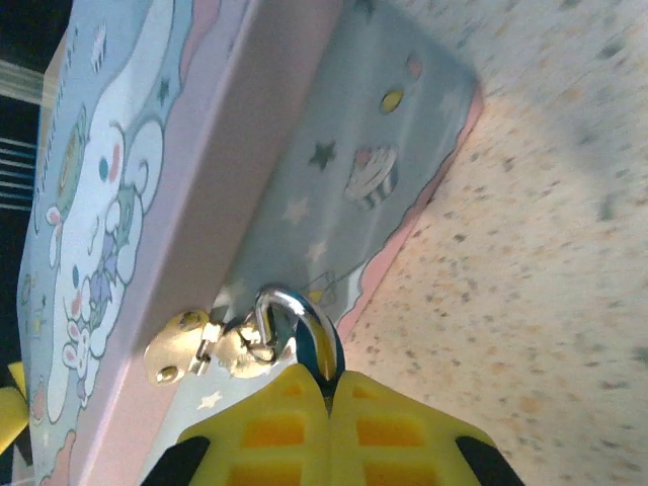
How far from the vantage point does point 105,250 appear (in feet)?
0.317

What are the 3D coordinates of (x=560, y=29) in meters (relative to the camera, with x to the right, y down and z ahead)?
(0.059, -0.054, 0.098)

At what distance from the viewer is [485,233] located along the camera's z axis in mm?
107

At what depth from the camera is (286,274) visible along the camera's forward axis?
98 millimetres

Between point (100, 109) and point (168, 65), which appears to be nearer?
point (168, 65)

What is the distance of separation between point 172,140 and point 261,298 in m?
0.040

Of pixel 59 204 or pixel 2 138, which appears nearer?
pixel 59 204

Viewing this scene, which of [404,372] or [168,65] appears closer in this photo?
[168,65]

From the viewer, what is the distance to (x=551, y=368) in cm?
9.3

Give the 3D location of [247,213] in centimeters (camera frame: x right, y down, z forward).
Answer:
(-1.6, -0.7, 8.1)

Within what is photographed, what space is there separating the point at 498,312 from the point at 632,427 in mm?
35

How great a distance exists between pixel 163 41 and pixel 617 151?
0.101 metres

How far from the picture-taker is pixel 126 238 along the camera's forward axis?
8.8 centimetres

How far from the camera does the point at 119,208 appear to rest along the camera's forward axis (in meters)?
0.092

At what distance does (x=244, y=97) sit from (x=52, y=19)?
0.693 metres

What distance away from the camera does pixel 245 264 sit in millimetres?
88

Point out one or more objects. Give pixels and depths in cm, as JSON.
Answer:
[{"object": "teal-blue padlock", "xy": [331, 356], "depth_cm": 8.7}, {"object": "gold hasp", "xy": [193, 345], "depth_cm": 9.1}]

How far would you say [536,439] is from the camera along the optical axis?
0.307 ft
